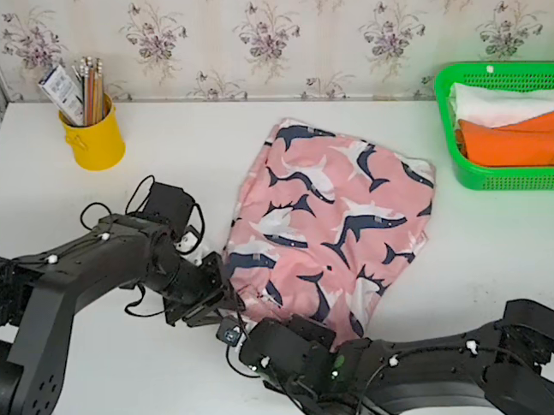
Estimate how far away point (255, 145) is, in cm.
115.4
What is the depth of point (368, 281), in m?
0.95
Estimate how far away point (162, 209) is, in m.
0.79
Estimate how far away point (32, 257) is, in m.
0.55
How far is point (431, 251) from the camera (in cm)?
102.1
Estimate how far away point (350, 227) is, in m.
1.01
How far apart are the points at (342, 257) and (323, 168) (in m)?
0.18
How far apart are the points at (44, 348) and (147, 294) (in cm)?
30.2
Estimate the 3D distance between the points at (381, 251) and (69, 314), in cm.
59.2
